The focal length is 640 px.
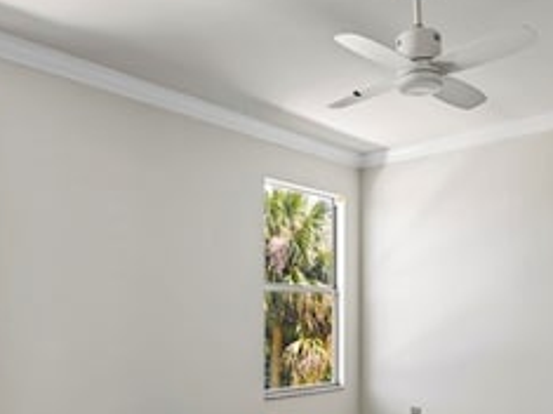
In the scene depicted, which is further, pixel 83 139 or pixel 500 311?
pixel 500 311

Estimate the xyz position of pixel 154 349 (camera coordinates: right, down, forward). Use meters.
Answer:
(-0.77, 0.93, 4.06)

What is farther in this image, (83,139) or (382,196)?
(382,196)

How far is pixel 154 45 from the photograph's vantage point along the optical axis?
147 inches

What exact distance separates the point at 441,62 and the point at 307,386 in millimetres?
3082

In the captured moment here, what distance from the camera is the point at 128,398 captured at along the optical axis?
3.87 metres

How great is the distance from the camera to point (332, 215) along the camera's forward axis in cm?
572

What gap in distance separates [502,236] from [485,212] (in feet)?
0.78

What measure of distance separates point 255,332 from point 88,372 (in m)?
1.39

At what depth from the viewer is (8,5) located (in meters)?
3.34

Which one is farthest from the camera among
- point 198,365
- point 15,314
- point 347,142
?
point 347,142

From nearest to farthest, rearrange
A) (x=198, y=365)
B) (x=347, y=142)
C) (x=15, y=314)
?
(x=15, y=314)
(x=198, y=365)
(x=347, y=142)

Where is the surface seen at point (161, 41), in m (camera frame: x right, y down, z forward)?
(-0.60, -0.84, 3.67)

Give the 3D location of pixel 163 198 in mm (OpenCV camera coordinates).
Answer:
(-718, -19, 4281)

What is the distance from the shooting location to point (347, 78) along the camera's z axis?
405 centimetres

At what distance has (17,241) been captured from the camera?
11.6ft

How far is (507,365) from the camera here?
4.61 metres

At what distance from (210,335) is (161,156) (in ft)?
4.07

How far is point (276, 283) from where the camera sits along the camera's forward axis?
5062mm

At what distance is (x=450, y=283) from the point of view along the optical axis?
5.07m

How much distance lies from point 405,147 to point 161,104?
2.17 metres

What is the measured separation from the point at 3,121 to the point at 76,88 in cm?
50

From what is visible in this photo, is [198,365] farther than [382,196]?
No
